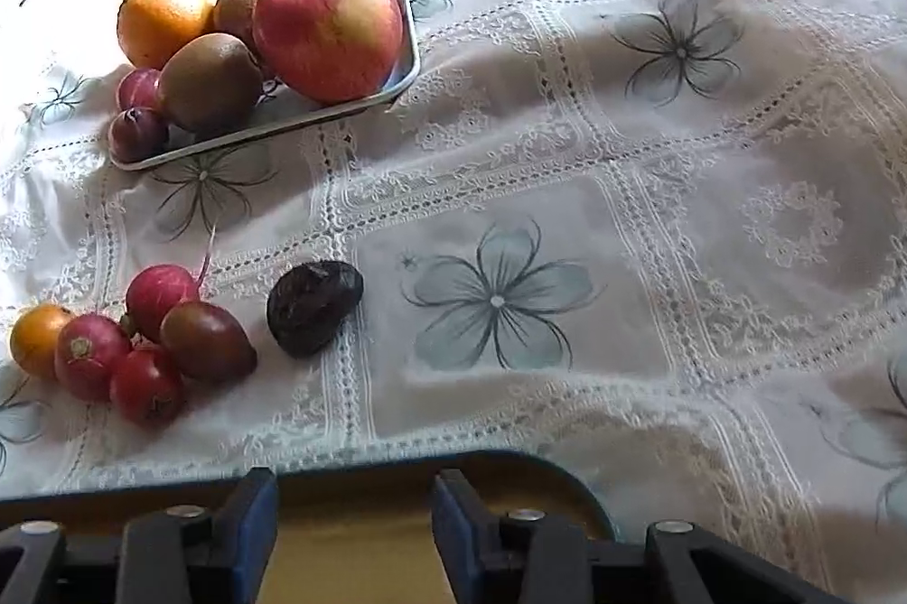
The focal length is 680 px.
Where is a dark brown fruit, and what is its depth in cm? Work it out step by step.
Position in the image: (307, 308)
Endpoints: (279, 345), (340, 261)
Size in pixels = sqrt((340 - 279)**2 + (345 - 261)**2) = 104 px
Real size ~ 4.3 cm
Depth = focal length * real size / size in pixels = 680 * 4.3 / 104 = 28.1 cm
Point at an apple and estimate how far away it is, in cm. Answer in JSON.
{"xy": [328, 18], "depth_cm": 30.1}
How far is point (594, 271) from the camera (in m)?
0.264
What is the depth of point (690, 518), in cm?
17.8
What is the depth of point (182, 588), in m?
0.072
